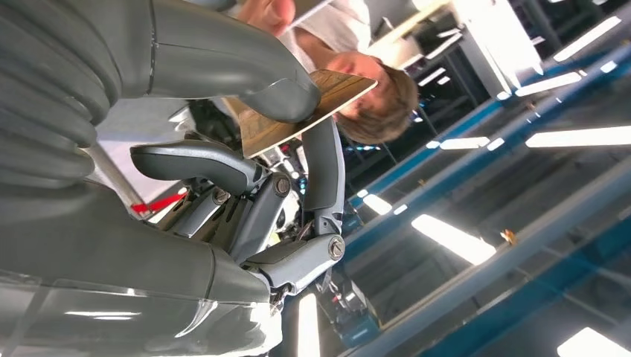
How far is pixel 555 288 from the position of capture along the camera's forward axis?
196.9 centimetres

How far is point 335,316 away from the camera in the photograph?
2.217 m

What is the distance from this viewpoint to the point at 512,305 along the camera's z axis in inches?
77.64

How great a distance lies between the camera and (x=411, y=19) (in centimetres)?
236.7

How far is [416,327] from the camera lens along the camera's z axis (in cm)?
225.5

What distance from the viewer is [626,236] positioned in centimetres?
191.8

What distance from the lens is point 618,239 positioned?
1.920 meters

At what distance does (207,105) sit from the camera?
78.95 inches
